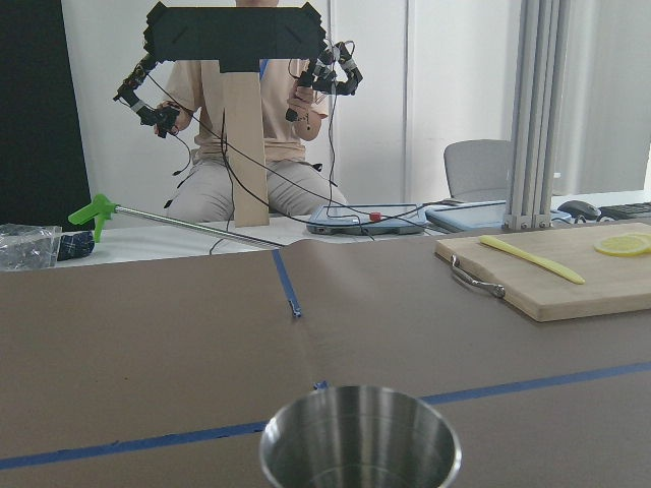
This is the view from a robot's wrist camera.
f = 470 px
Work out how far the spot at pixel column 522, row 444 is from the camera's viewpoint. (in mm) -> It's roughly 279 mm from the lens.
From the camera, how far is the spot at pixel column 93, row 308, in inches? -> It's about 19.7 in away.
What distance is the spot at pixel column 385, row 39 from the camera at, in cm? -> 251.9 cm or so.
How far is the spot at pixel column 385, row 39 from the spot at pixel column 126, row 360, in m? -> It comes to 2.489 m.
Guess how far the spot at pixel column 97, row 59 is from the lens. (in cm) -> The spot at pixel column 97, row 59 sits about 221.5 cm away.
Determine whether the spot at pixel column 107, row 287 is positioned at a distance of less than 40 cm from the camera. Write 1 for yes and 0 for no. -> 0
